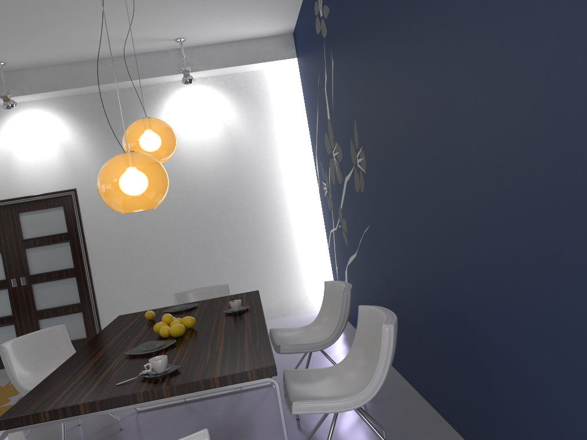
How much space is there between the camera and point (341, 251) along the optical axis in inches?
217

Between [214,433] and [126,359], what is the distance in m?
1.11

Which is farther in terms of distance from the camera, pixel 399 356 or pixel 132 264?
pixel 132 264

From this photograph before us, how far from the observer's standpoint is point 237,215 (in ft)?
21.4

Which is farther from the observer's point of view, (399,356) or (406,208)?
(399,356)

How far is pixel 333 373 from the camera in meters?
2.81

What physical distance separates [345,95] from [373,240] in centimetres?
120

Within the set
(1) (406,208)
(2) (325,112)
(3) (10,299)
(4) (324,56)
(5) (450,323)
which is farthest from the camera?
(3) (10,299)

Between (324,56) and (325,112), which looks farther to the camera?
(325,112)

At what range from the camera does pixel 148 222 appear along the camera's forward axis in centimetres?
643

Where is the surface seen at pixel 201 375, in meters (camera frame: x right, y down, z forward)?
(-0.39, 0.66, 2.14)

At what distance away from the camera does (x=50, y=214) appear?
634 cm

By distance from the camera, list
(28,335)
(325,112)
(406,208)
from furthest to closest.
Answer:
(325,112)
(28,335)
(406,208)

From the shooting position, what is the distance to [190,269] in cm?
649

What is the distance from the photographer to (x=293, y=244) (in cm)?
662

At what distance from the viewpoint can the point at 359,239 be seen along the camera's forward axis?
452cm

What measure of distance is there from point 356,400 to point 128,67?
5084 mm

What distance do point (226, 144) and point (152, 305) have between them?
225 centimetres

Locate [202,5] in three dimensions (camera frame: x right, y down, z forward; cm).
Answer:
(-89, -211, 500)

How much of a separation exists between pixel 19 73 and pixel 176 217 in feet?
8.08

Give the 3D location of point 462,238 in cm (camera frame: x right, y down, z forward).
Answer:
(79, 8, 238)

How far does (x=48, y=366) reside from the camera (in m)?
3.75

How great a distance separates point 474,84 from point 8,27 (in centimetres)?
455
